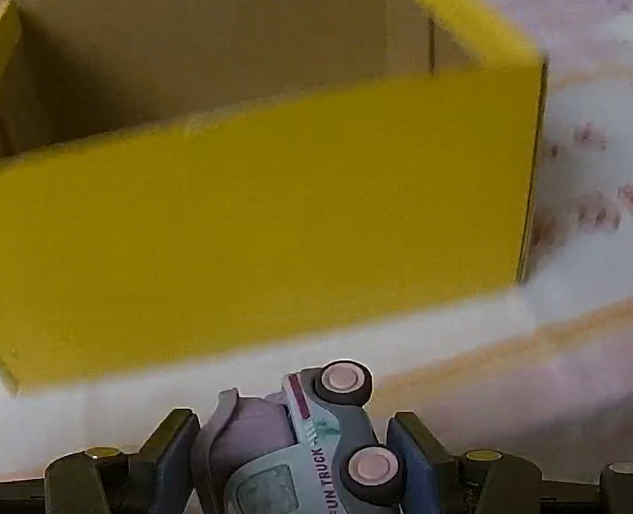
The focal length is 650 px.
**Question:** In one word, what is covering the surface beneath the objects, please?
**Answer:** Cloth

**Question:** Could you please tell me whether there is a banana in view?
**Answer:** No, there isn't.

**Question:** does the camera sit more than 60 centimetres from point (141, 117)
(yes/no)
**Answer:** No

**Question:** Length of the straight line joining point (141, 117) and the open yellow cardboard box near (242, 216)? Round it. Say it as you would aloud.
**Answer:** Twenty-three centimetres

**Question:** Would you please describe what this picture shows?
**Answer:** A gripper holds a small toy truck in front of an open yellow cardboard box on a pale patterned cloth.

